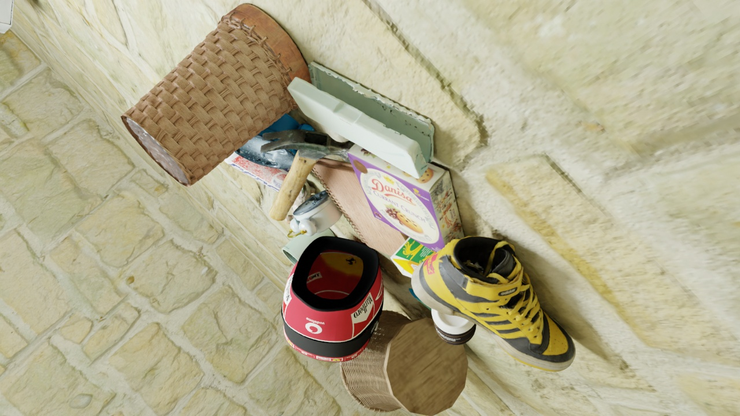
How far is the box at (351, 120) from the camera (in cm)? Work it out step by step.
Edge pixels: (288, 85), (433, 156)
Real span ≈ 19.5 cm
Span in the image = √((433 - 288)² + (156 - 85)²) = 161 px
Focal length ≈ 530 px
Distance = focal length · real span / span in the image = 530 · 19.5 / 161 = 64.2 cm
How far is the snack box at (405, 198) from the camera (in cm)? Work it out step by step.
Edge pixels: (349, 160), (461, 224)
Real span ≈ 17.4 cm
Span in the image = √((461 - 349)² + (224 - 160)²) = 129 px
Distance = focal length · real span / span in the image = 530 · 17.4 / 129 = 71.5 cm
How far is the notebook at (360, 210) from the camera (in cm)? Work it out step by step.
Edge pixels: (319, 160), (394, 252)
Real span ≈ 20.2 cm
Span in the image = √((394 - 319)² + (252 - 160)²) = 119 px
Distance = focal length · real span / span in the image = 530 · 20.2 / 119 = 90.0 cm
